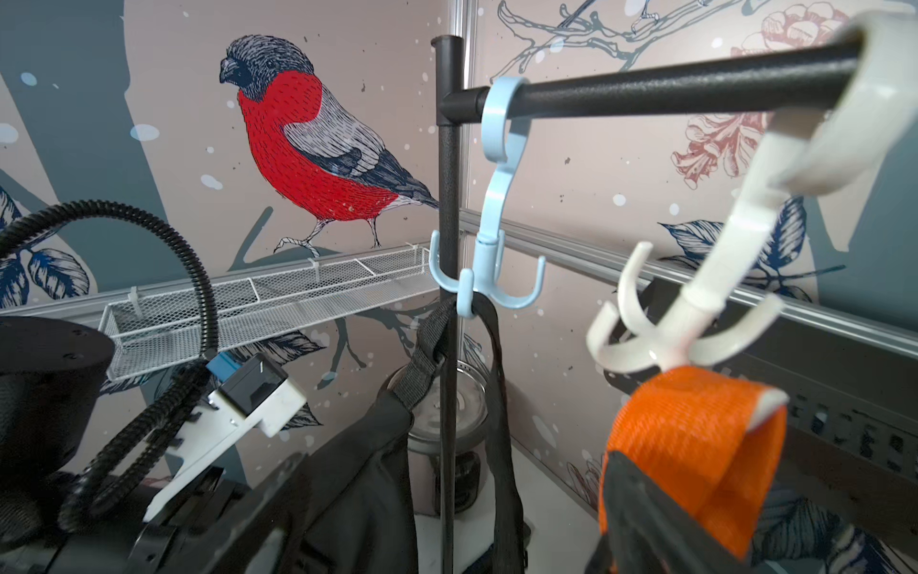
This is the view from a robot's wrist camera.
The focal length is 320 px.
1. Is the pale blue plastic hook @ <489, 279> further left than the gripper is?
no
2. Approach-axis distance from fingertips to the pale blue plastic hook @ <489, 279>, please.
5.1 inches
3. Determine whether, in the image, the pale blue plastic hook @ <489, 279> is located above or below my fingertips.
above
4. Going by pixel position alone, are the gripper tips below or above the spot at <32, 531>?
above
